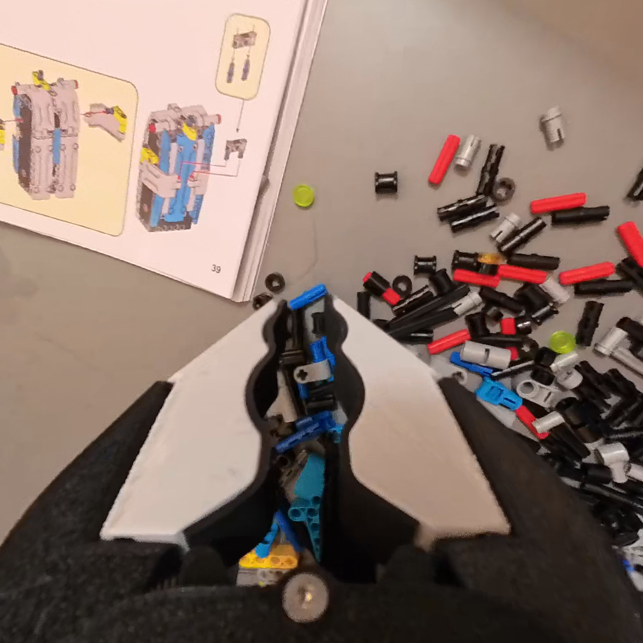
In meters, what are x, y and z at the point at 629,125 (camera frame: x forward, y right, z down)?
(0.135, 0.098, -0.062)

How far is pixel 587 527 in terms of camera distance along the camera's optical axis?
0.207 feet

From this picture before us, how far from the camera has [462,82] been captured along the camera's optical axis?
5.53 inches

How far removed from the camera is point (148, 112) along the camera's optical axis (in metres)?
0.158

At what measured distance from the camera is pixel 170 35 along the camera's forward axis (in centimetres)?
15.1

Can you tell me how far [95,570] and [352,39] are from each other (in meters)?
0.165

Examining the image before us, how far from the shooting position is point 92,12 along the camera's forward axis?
0.499ft

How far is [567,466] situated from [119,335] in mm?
202

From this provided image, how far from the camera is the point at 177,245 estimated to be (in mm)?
167

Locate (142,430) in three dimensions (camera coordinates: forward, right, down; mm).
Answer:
(79, -37, 23)

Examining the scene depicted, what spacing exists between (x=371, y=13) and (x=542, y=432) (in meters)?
0.163

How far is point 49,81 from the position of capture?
0.159 m

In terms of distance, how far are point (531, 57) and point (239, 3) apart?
0.328 ft

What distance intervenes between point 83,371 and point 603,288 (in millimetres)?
227

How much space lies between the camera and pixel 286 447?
173 mm

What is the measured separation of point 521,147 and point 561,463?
11.9 centimetres

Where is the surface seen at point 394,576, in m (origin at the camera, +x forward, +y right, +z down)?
(0.055, 0.010, 0.036)

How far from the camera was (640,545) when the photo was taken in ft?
0.506
